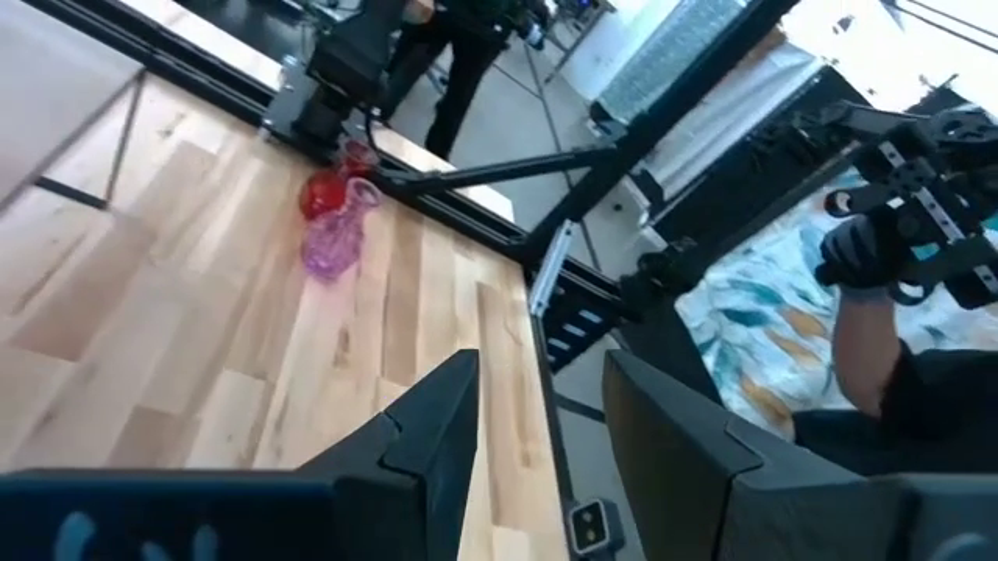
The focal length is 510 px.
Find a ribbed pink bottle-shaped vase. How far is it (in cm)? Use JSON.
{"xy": [334, 236], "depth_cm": 50.7}
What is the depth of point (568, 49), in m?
5.527
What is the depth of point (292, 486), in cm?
3.5
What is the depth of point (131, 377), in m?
0.361
